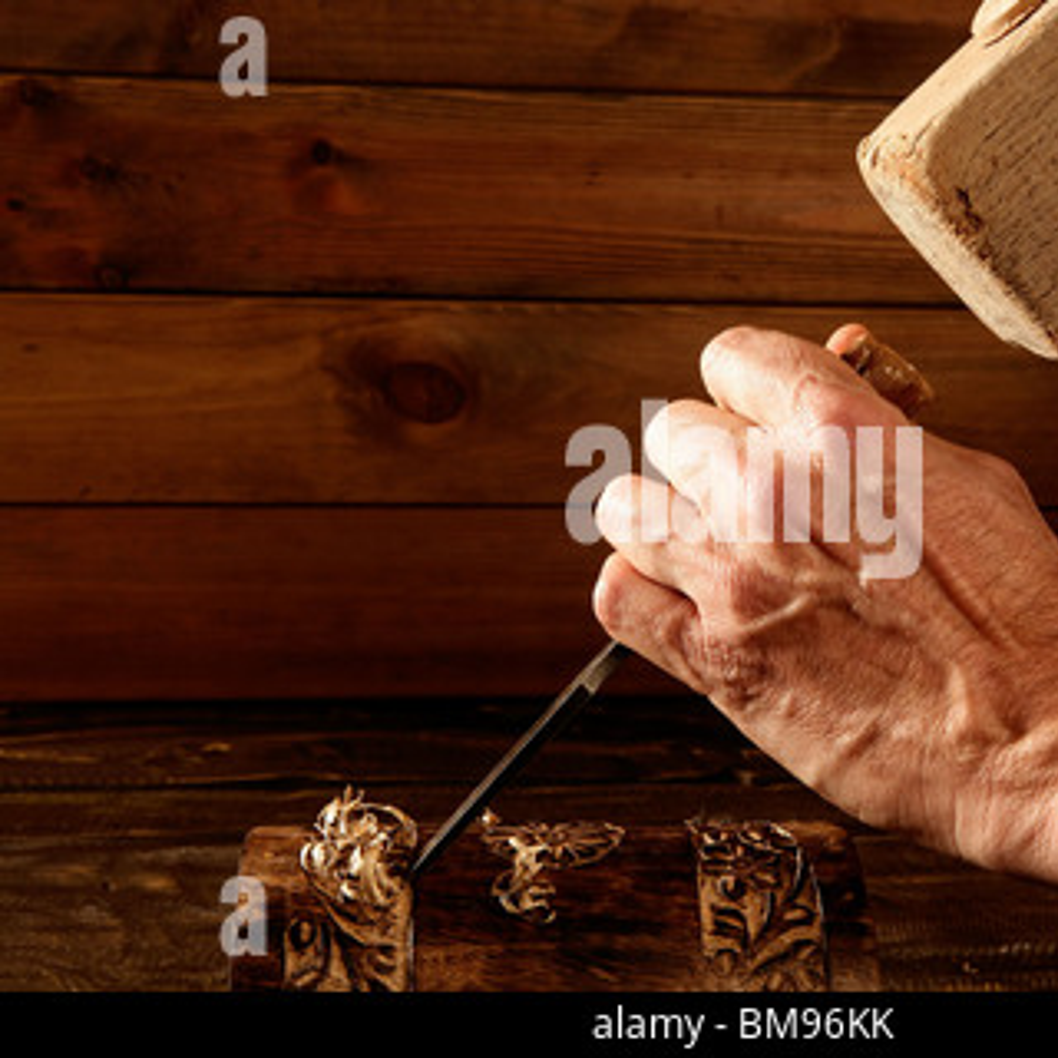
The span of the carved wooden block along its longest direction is 18 cm.
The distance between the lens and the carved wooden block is 76 cm.
